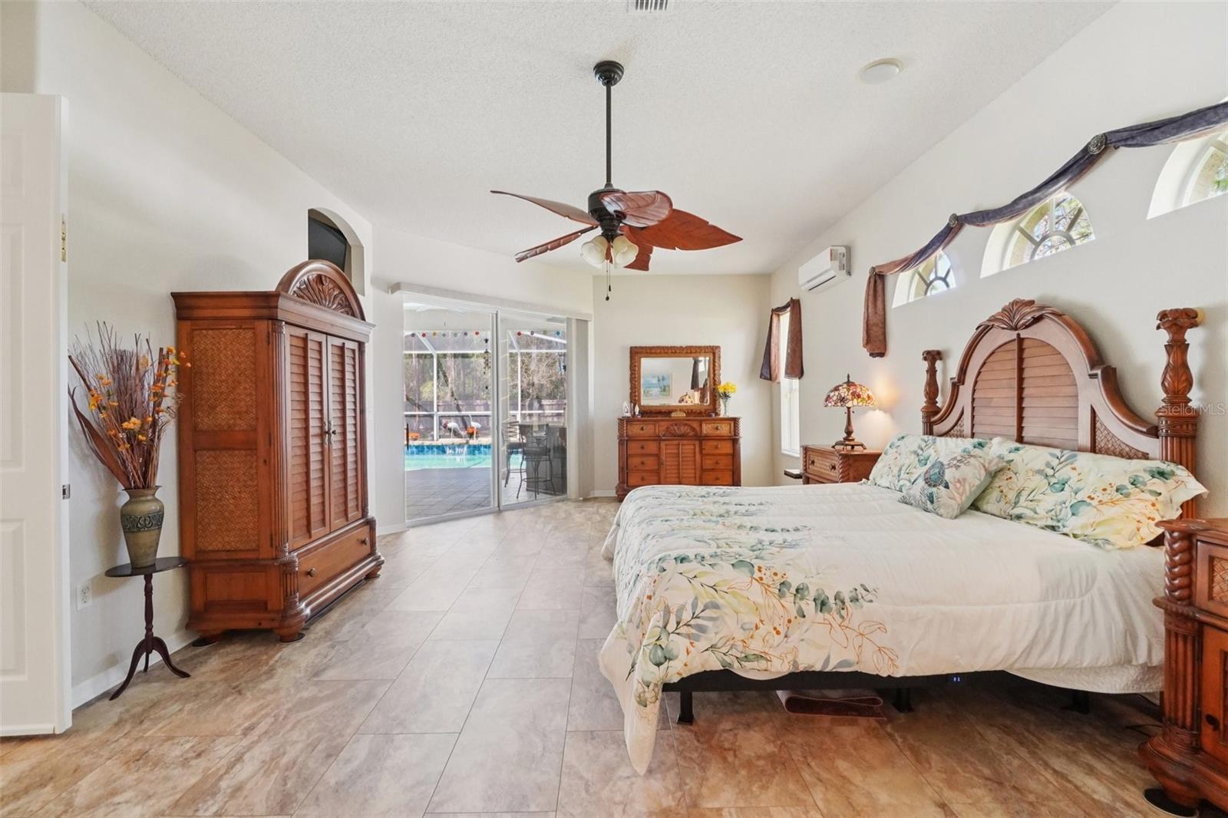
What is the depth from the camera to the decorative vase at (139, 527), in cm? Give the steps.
Edges: (142, 488), (142, 568)
True span parallel to the image plane ≈ 36.3 cm
Span in the image = 568 - 488 = 80 px
Focal length ≈ 510 px
Depth = focal length · true span / span in the image = 510 · 36.3 / 80 = 231.4 cm
